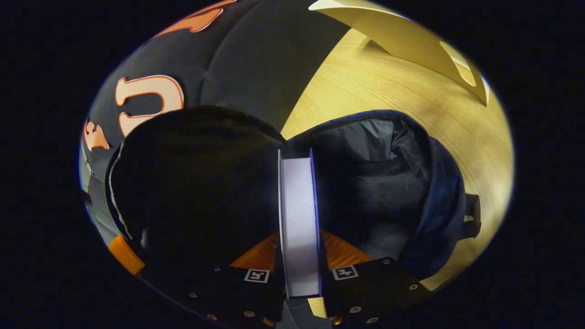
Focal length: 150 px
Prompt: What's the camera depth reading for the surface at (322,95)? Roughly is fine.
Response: roughly 363 mm

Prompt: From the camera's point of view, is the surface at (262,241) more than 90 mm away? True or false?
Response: true

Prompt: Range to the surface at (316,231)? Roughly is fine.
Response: roughly 115 mm

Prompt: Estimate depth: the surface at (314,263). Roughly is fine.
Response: roughly 101 mm

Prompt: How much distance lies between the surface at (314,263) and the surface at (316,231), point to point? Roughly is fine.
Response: roughly 34 mm

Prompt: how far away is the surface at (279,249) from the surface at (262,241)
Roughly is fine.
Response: roughly 22 mm

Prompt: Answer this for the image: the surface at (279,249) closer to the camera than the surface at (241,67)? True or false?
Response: true

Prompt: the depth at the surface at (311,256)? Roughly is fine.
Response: roughly 105 mm

